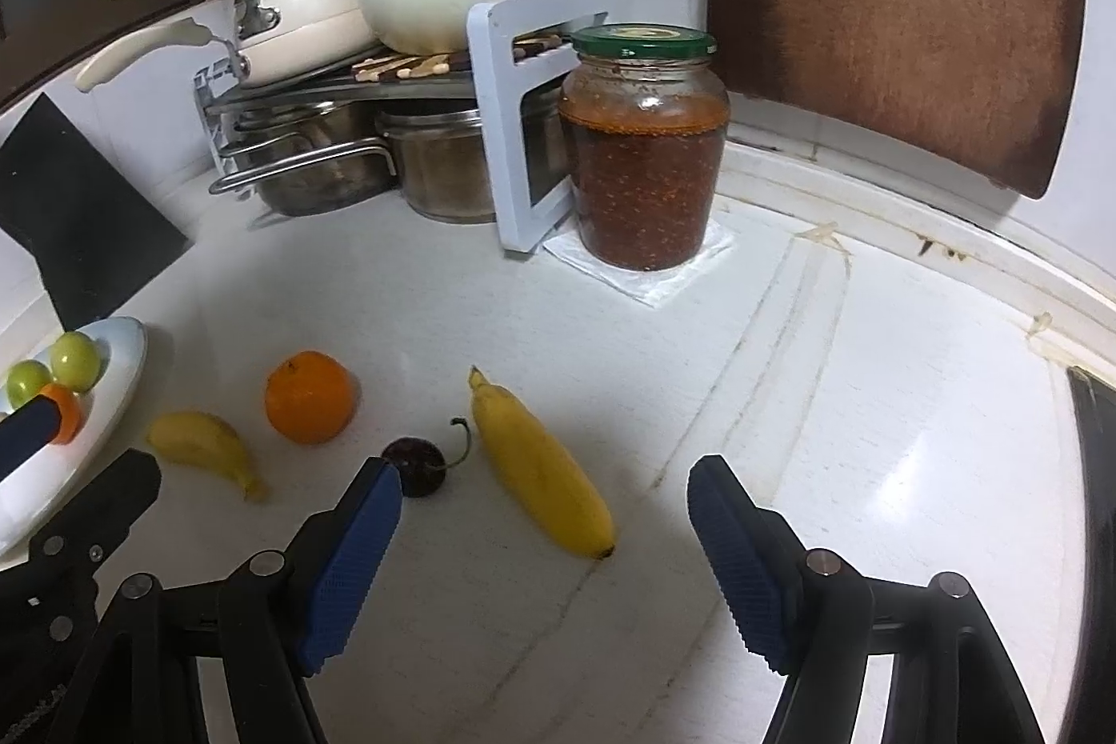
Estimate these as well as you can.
**What depth would a depth sensor at the camera report for the straighter banana (m)? Leave out the unit.**
0.183

**How wide does the hand have to open to take the straighter banana (m)? Leave out the unit.**
0.029

**Compute the norm of the vector from the straighter banana at (541, 474) to the dark cherry at (421, 466). Answer in m. Leave out the unit.**
0.052

